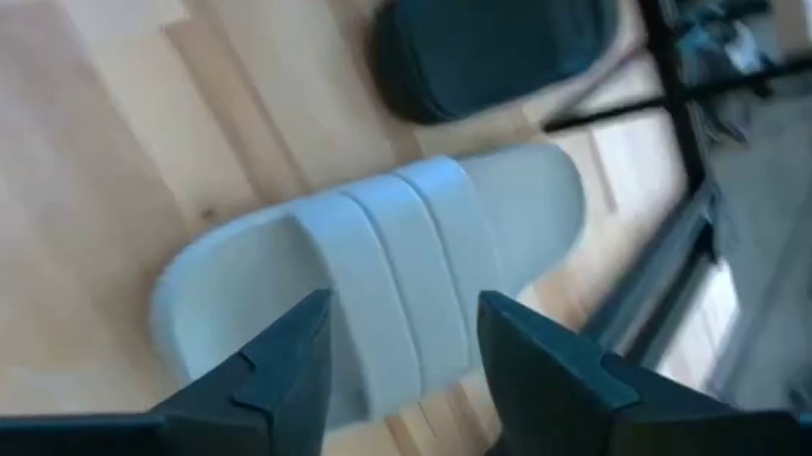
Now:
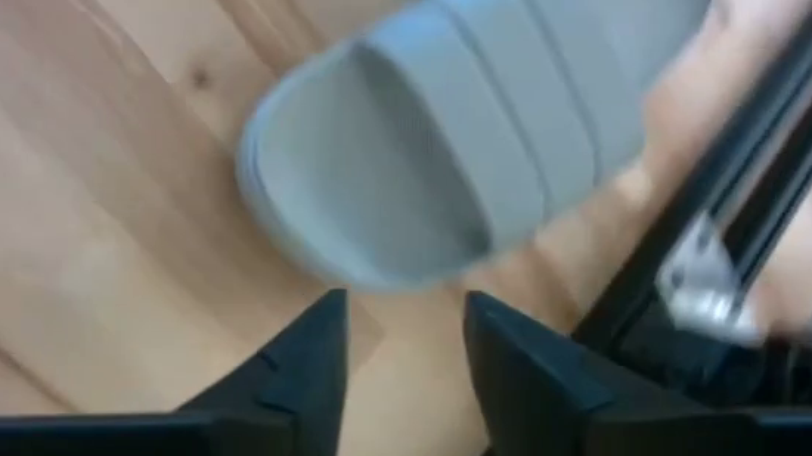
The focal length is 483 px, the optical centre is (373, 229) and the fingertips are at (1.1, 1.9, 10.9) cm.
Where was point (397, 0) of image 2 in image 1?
[364, 171]
